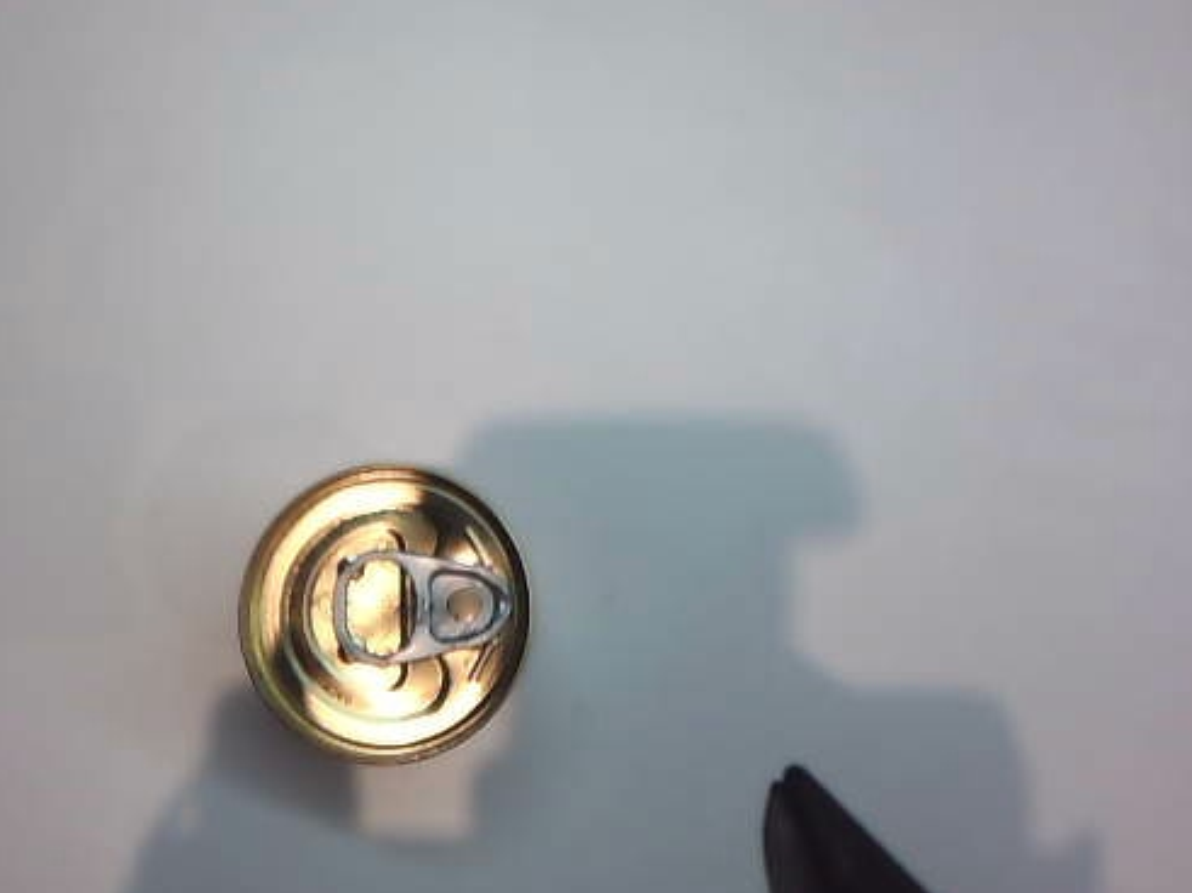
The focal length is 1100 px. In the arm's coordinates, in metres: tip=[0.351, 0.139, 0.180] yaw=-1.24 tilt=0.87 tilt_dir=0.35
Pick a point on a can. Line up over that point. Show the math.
Can: pixel (387, 588)
Going straight down, the gripper lands at: (444, 768)
Offset right in the image ~ -0.010 m
Offset up in the image ~ 0.033 m
Image right, in the arm's axes = (cos(yaw), sin(yaw)) = (cos(-1.24), sin(-1.24)) = (0.325, -0.946)
Image up, in the arm's axes = (-sin(yaw), cos(yaw)) = (0.946, 0.325)
Move = offset right * image right + offset up * image up = -0.010 * (0.325, -0.946) + 0.033 * (0.946, 0.325) = (0.028, 0.020) m
New position = tip + move = (0.351, 0.139) + (0.028, 0.020) = (0.379, 0.159) m
Length of the move = sqrt(0.028**2 + 0.020**2) = 0.034 m
Lined up before moving (within 0.02 m)? 0.034 >= 0.02, so no
